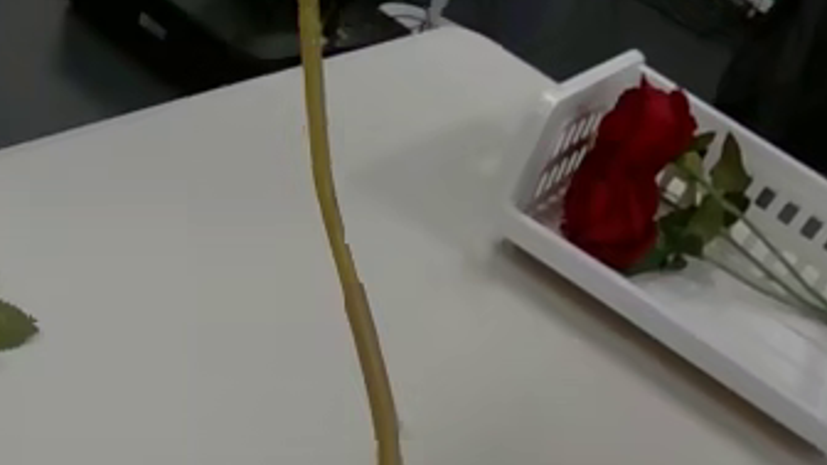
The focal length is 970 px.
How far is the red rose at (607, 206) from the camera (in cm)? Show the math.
Actual size ≈ 8.2 cm
Edge pixels: (568, 184), (656, 233)
Size in the image = √((656 - 568)² + (233 - 184)²) = 101 px
Distance from the camera = focal length × actual size / size in the image = 970 × 8.2 / 101 = 78.8 cm
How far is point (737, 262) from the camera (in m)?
0.910
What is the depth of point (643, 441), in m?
0.645
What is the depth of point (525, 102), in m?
1.025
